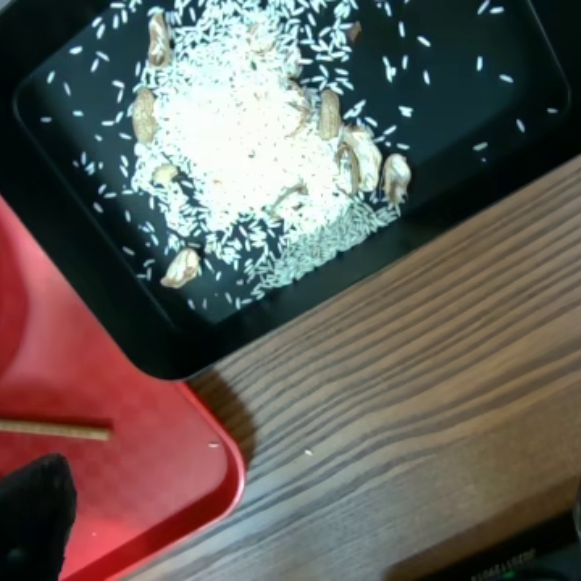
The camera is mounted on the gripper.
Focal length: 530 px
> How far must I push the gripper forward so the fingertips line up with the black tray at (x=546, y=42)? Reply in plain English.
That'd be 20.1 cm.
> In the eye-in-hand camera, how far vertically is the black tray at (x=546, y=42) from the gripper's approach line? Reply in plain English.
Looks like 7.5 cm up.
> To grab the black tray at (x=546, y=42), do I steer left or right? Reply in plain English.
Confirmed: right.
